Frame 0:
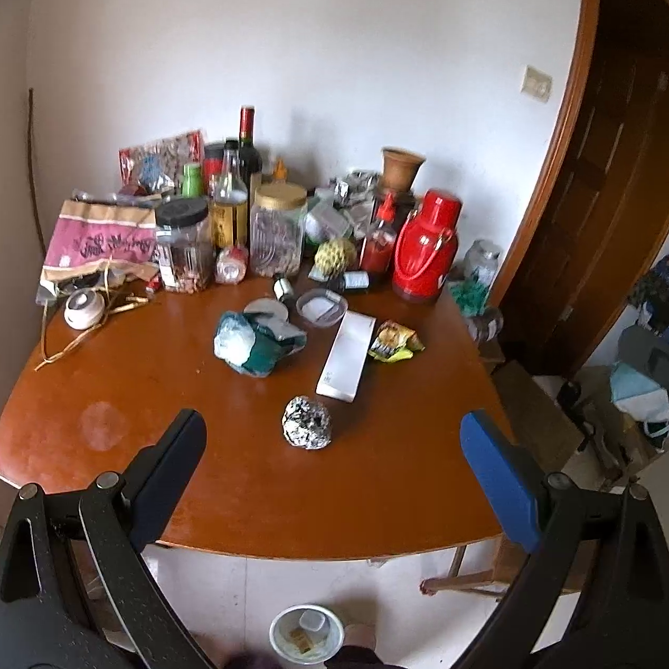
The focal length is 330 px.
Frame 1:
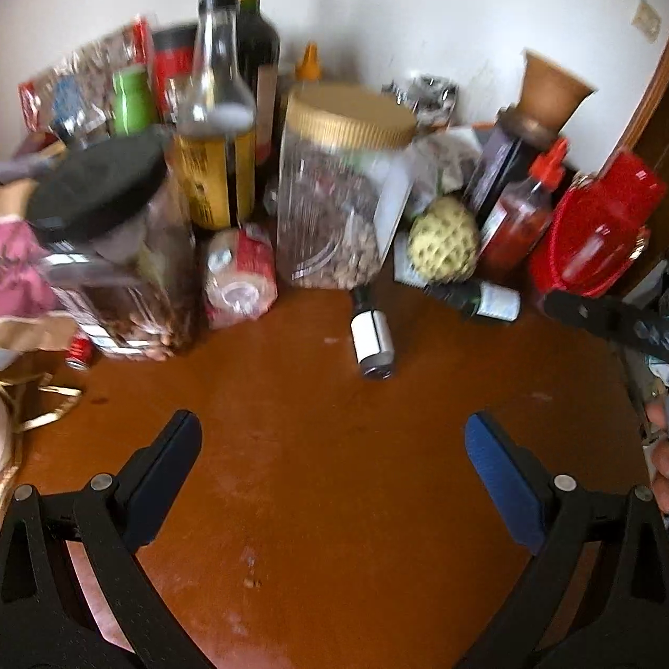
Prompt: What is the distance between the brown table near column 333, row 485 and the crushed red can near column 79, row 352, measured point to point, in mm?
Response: roughly 211mm

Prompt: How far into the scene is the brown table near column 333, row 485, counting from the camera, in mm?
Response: roughly 192mm

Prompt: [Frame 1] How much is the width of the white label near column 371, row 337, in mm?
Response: roughly 27mm

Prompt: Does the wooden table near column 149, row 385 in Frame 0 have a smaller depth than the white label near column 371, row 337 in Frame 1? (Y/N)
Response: N

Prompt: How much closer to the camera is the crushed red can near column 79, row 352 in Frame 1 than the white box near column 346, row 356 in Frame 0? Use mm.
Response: 245mm

